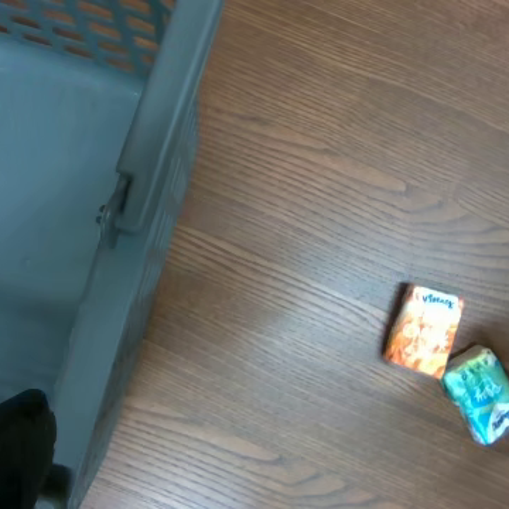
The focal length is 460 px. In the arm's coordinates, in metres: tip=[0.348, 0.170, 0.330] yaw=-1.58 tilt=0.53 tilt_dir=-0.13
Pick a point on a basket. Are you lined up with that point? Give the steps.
Basket: at (13, 103)
Going straight down, the gripper lands at: (252, 315)
Gap right in the picture: about -0.217 m
Gap up in the picture: about 0.187 m
Picture right, in the arm's axes = (cos(yaw), sin(yaw)) = (cos(-1.58), sin(-1.58)) = (-0.009, -1.000)
Picture up, in the arm's axes = (-sin(yaw), cos(yaw)) = (1.000, -0.009)
Move = gap right * picture right + gap up * picture up = -0.217 * (-0.009, -1.000) + 0.187 * (1.000, -0.009) = (0.189, 0.215) m
New position = tip + move = (0.348, 0.170) + (0.189, 0.215) = (0.537, 0.385) m
Length of the move = sqrt(0.189^2 + 0.215^2) = 0.286 m
Lined up (within 0.02 m)? 0.286 >= 0.02, so no
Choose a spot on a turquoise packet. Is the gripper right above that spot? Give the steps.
Turquoise packet: at (474, 381)
Going straight down, the gripper lands at: (252, 315)
Gap right in the picture: about 0.199 m
Gap up in the picture: about -0.056 m
Picture right, in the arm's axes = (cos(yaw), sin(yaw)) = (cos(-1.58), sin(-1.58)) = (-0.009, -1.000)
Picture up, in the arm's axes = (-sin(yaw), cos(yaw)) = (1.000, -0.009)
Move = gap right * picture right + gap up * picture up = 0.199 * (-0.009, -1.000) + (-0.056) * (1.000, -0.009) = (-0.058, -0.198) m
New position = tip + move = (0.348, 0.170) + (-0.058, -0.198) = (0.290, -0.028) m
Length of the move = sqrt((-0.058)^2 + (-0.198)^2) = 0.206 m
Lined up (within 0.02 m)? 0.206 >= 0.02, so no
